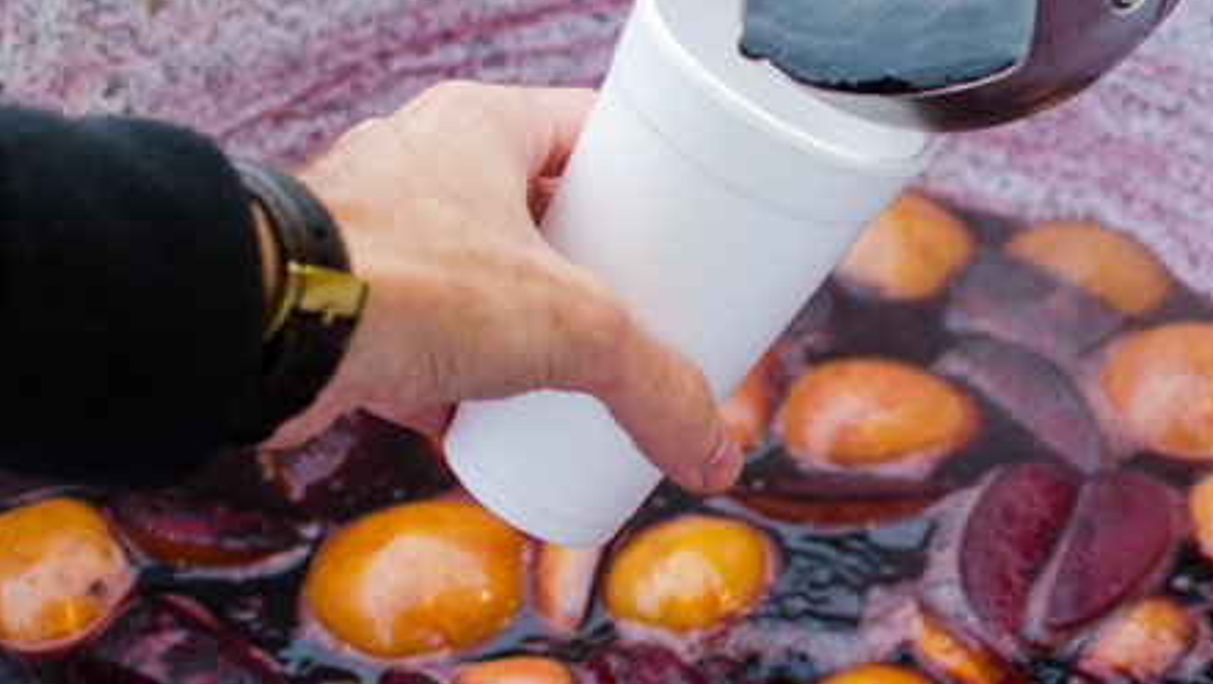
- Tell me the width of the white plastic cup at (685, 241) in the real world. (in centimeters) Reply in plain English.
- About 6.7 cm across.
- what is distance of the gold wristwatch at (299, 302) to the camera
(in centimeters) Reply in plain English.
- It's 65.9 cm away.
- If I'm looking through this camera, how far away is the white plastic cup at (685, 241) (centimeters)? Reply in plain English.
- It's roughly 75.0 cm from the lens.
